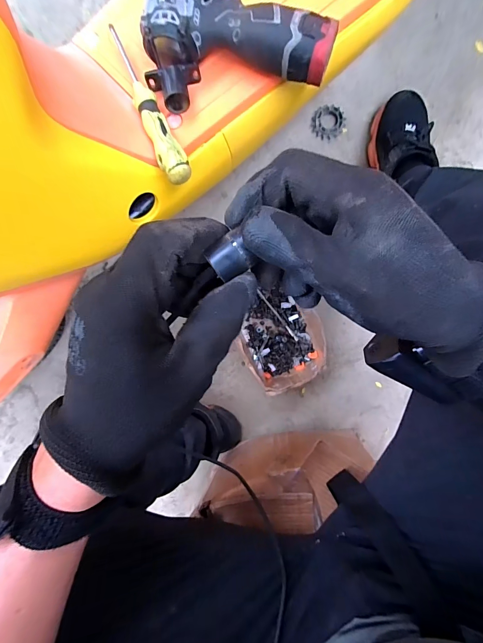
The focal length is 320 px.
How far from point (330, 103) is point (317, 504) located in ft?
2.377

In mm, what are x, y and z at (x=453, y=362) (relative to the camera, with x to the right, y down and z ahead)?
(116, 22, 175)

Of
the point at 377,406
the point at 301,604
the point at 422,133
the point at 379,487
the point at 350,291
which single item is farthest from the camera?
the point at 377,406

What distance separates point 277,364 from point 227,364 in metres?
0.104

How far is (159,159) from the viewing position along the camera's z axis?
1.121ft

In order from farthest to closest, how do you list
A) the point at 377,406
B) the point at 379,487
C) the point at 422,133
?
the point at 377,406 > the point at 422,133 > the point at 379,487

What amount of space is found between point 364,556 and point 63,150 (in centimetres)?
65.8

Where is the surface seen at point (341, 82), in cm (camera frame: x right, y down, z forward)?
(19.9, -47.4, 63.6)

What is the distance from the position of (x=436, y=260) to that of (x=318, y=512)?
0.442 m

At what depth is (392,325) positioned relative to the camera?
0.156 metres

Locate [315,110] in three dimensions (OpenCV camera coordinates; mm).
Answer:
(147, -421, 638)

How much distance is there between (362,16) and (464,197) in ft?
0.826

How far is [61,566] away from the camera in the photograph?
169 millimetres

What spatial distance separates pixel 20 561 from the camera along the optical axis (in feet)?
0.502

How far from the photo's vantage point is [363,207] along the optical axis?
0.485 ft

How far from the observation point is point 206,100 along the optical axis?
1.210ft

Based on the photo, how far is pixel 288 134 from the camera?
64.8 cm

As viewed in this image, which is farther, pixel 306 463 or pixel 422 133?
pixel 422 133

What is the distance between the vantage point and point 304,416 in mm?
656

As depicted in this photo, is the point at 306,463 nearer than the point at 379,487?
No

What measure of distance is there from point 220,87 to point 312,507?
562 mm

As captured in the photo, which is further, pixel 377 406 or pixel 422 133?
pixel 377 406

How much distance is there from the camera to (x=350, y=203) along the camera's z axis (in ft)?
0.489
